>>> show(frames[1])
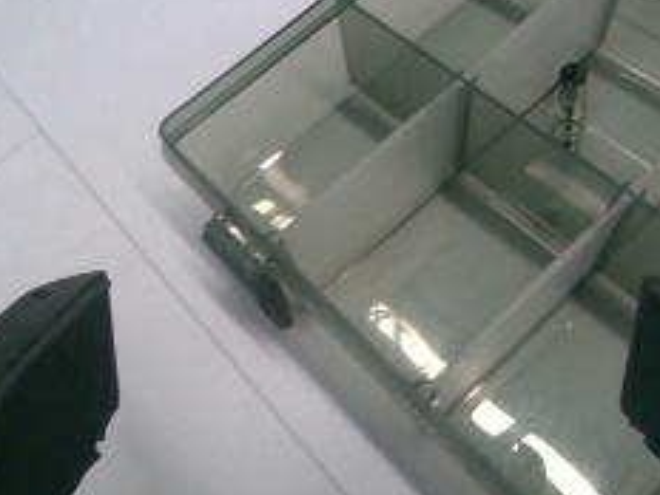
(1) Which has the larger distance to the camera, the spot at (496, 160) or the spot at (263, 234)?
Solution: The spot at (496, 160)
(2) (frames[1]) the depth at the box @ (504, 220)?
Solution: 180mm
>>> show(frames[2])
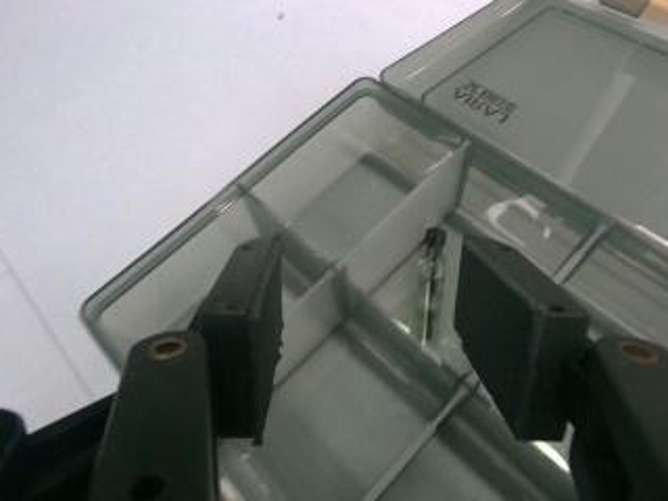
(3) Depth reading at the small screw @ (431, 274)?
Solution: 170mm
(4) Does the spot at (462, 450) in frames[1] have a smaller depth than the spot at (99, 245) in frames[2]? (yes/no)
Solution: Yes
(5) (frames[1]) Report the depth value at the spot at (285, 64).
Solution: 175mm
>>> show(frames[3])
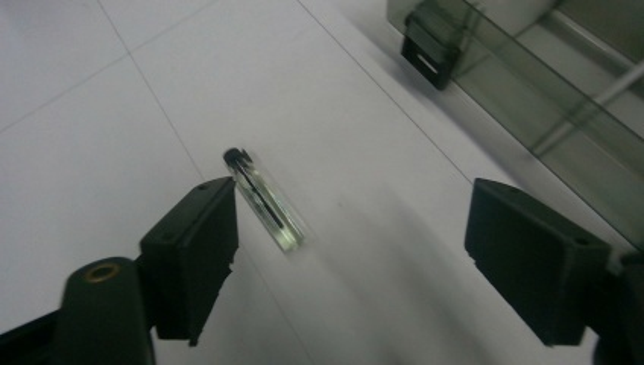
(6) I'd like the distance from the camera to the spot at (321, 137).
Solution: 151mm
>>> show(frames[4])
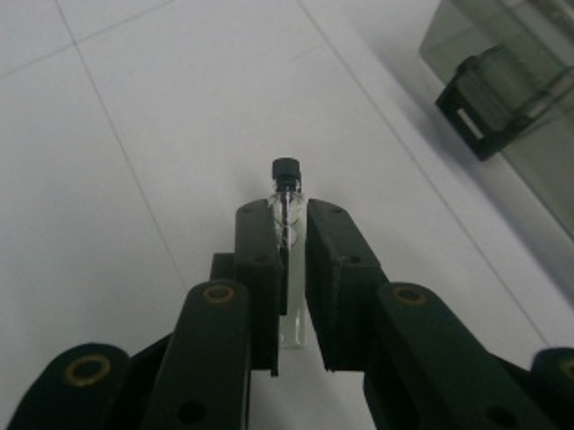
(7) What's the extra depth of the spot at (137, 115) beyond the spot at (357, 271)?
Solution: 72mm
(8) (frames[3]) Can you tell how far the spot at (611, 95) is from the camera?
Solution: 137mm
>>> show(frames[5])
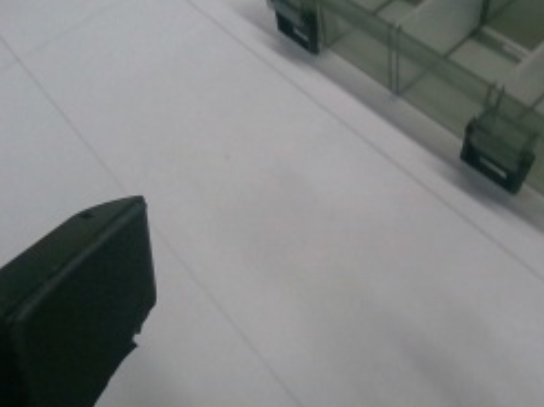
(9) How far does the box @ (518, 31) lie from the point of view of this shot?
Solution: 210mm
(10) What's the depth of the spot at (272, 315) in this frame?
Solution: 179mm
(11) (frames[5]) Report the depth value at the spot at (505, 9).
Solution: 207mm
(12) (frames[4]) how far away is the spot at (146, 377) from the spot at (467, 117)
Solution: 126mm
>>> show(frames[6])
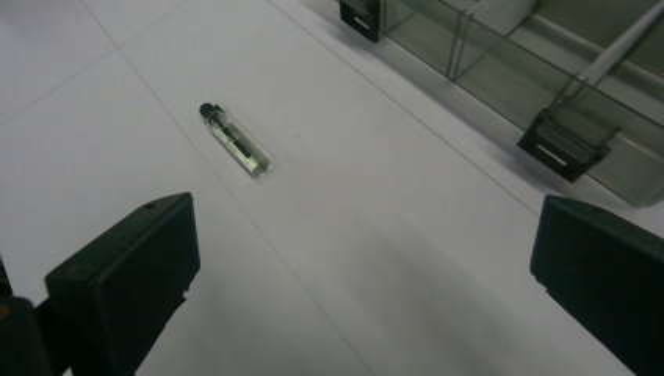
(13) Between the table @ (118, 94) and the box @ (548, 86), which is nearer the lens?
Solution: The box
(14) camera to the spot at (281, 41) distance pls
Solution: 200mm
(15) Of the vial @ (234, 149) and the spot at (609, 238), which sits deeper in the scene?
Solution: The vial @ (234, 149)
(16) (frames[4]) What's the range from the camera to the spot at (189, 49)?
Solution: 157mm
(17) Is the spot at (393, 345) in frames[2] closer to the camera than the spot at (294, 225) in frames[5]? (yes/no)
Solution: Yes
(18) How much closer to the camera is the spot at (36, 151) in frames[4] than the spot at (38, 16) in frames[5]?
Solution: 155mm
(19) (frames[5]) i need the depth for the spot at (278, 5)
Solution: 226mm
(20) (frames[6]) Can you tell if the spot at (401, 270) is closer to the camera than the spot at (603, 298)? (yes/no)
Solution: No
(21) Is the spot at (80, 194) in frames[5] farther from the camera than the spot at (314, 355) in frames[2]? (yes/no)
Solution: Yes
